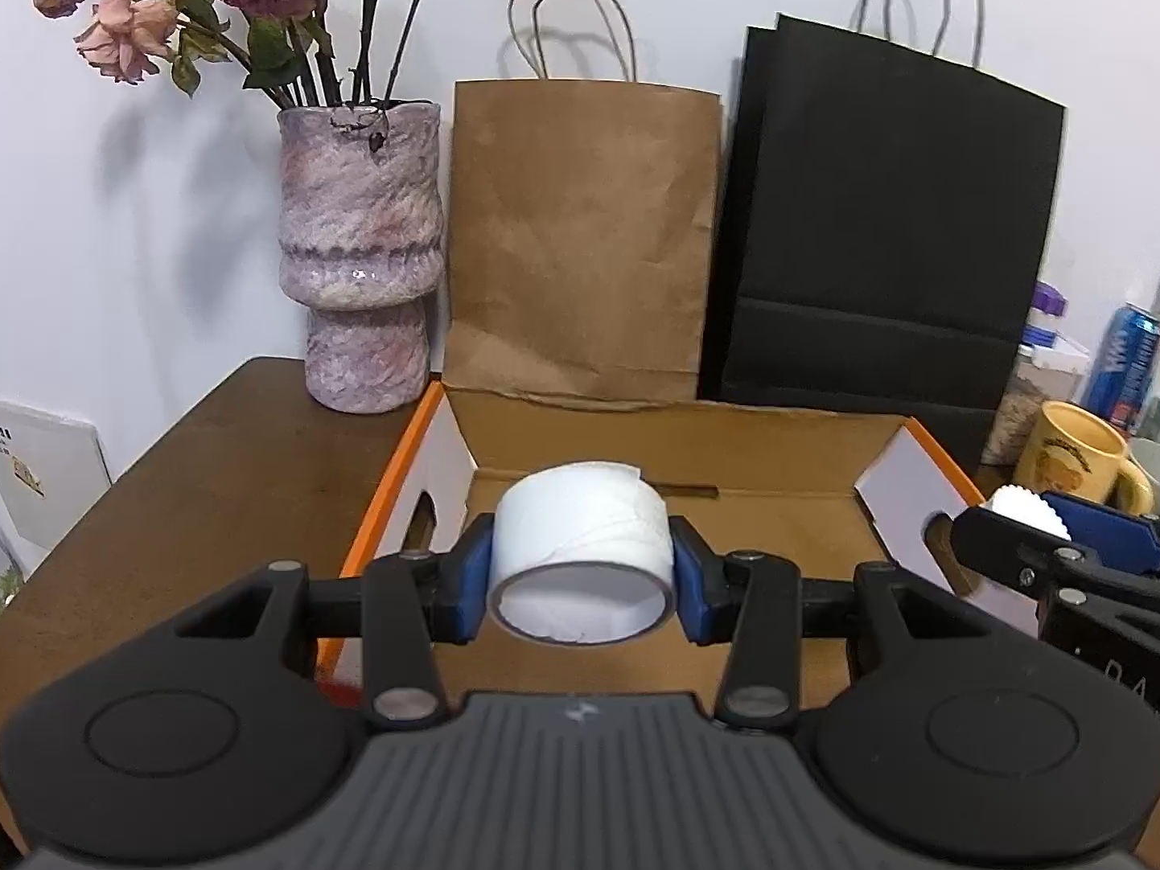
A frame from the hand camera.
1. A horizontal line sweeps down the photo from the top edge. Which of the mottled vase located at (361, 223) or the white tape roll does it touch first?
the mottled vase
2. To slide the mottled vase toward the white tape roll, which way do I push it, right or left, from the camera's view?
right
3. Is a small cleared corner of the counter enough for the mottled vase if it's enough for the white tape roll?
no
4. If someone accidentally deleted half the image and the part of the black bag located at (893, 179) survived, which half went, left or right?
left
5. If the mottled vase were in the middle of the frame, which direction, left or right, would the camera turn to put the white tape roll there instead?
right
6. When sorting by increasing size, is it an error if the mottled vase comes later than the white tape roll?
no
